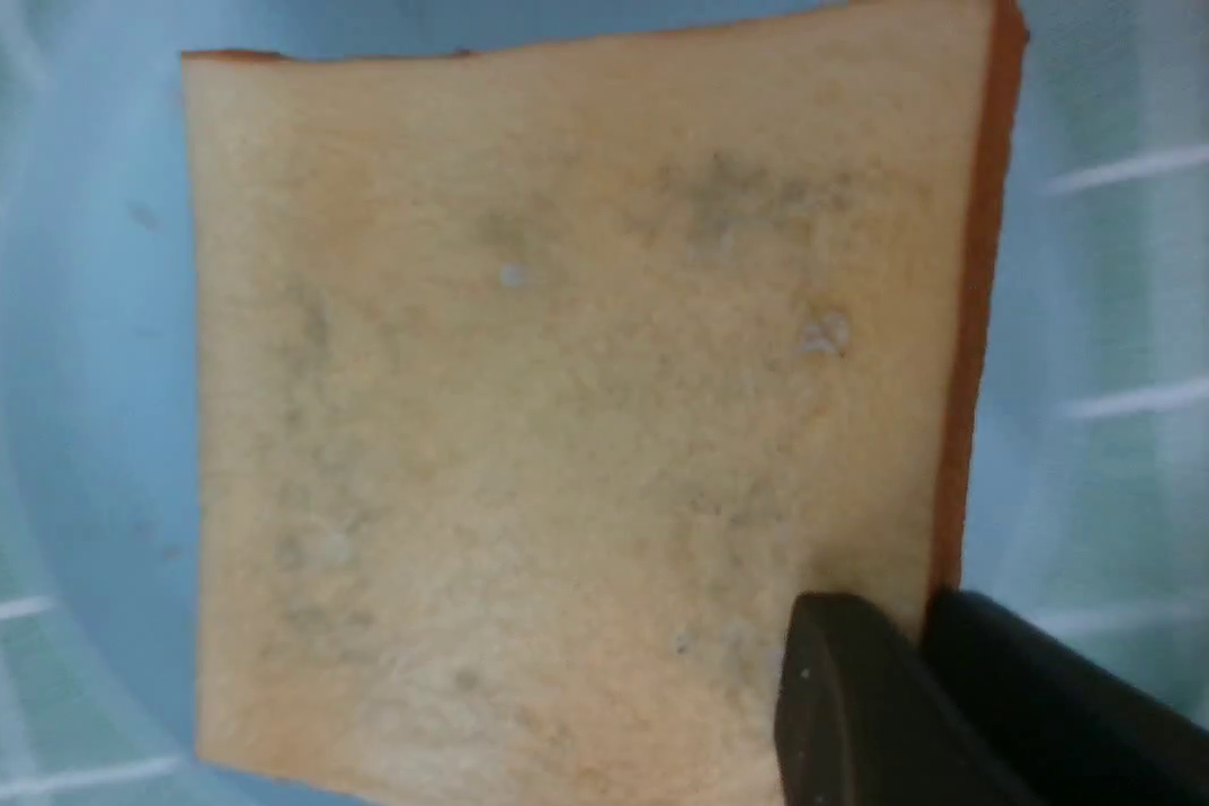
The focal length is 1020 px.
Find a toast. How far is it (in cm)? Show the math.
Position in the image: (556, 395)
Endpoints: (201, 418), (975, 402)
Size in pixels = √((975 − 201)² + (418 − 402)²) = 774 px
Real size ≈ 9.4 cm
Depth = focal length × real size / size in pixels = 1020 × 9.4 / 774 = 12.4 cm
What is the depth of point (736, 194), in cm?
11.4
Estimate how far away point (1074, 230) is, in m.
0.17
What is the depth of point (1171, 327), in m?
0.18
